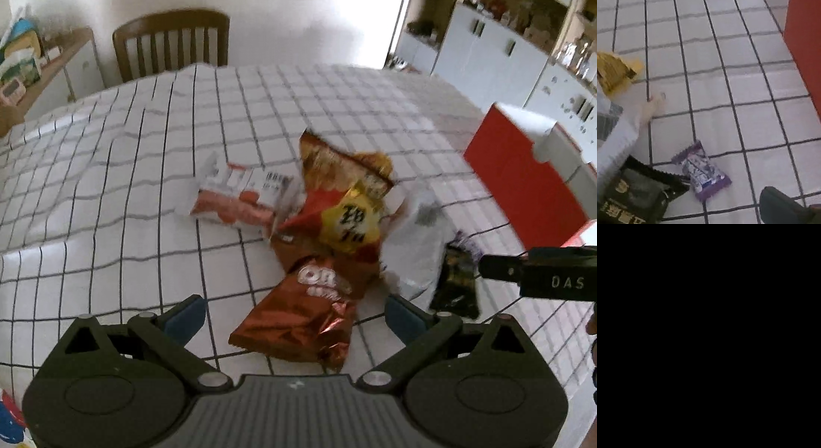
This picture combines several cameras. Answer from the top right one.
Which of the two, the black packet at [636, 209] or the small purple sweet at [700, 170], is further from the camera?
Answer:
small purple sweet
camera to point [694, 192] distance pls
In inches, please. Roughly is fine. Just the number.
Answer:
9
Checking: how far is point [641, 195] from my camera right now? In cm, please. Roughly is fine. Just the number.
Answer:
20
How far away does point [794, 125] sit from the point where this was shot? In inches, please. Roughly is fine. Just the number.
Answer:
10
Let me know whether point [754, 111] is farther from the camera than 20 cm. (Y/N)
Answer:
Y
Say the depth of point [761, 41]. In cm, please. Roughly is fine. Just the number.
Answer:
33
